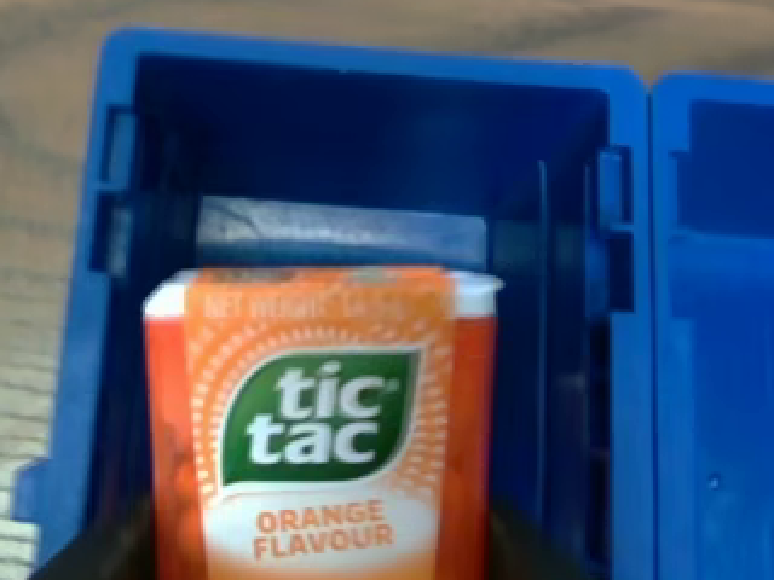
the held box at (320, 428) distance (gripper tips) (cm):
2.1
